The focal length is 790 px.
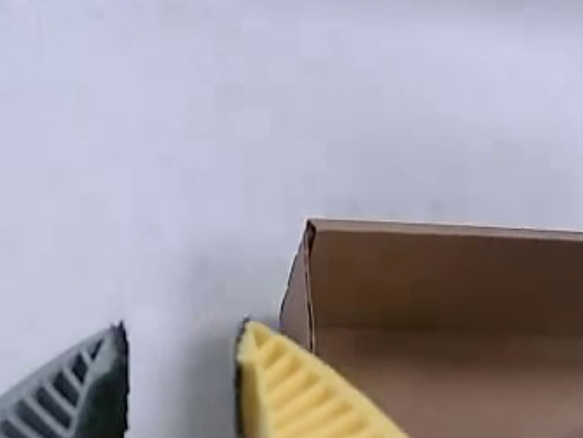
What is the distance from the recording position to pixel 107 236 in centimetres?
30.2

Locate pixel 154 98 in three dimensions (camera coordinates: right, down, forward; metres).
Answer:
(-0.061, -0.054, 0.349)

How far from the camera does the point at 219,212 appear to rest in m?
0.321

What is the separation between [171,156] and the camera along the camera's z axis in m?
0.332

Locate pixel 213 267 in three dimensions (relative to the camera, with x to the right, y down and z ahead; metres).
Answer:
(-0.030, 0.019, 0.304)

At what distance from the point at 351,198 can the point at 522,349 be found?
0.088 metres

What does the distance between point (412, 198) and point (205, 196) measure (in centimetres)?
9.0

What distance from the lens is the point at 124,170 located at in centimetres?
32.2

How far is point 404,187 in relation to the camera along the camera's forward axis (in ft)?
1.155

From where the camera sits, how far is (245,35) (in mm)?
386

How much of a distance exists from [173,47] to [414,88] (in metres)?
0.117

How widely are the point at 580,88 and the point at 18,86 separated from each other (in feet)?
0.896

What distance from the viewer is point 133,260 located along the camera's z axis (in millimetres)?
298

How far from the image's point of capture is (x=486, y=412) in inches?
11.28

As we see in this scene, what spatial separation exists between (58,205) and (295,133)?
112 mm

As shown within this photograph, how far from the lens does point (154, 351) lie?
0.276 meters

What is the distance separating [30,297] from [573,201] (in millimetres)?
237

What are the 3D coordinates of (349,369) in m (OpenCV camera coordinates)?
(0.020, 0.053, 0.286)
